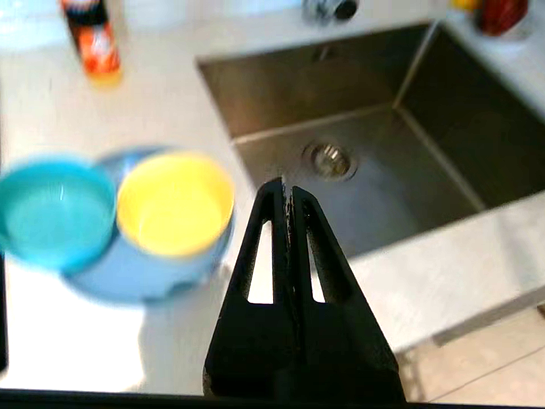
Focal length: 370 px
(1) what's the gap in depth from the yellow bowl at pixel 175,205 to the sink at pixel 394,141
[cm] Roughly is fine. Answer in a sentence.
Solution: Along the viewing axis, the sink at pixel 394,141 lies beyond the yellow bowl at pixel 175,205 by 42 cm.
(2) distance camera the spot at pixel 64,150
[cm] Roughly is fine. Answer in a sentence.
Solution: From the viewpoint of this photo, the spot at pixel 64,150 is 45 cm away.
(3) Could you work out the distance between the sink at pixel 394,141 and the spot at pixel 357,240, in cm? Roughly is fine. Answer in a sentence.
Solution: The 3D distance between the sink at pixel 394,141 and the spot at pixel 357,240 comes to 27 cm.
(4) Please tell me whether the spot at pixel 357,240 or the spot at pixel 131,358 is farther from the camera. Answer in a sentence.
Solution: Of the spot at pixel 357,240 and the spot at pixel 131,358, the one sitting further away is the spot at pixel 357,240.
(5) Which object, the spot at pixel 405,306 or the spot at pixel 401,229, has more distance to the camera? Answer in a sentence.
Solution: Depth comparison of the spot at pixel 405,306 and the spot at pixel 401,229: the farther is the spot at pixel 401,229.
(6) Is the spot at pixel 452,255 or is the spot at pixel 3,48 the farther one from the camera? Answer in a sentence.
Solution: For the spot at pixel 452,255 versus the spot at pixel 3,48, the deeper object is the spot at pixel 3,48.
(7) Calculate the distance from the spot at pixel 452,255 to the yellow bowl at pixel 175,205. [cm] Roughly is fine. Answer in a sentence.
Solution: The distance from the spot at pixel 452,255 to the yellow bowl at pixel 175,205 is 32 cm.
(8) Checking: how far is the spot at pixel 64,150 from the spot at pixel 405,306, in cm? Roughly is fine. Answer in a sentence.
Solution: In the real scene, the spot at pixel 64,150 and the spot at pixel 405,306 are separated by 44 cm, point to point.
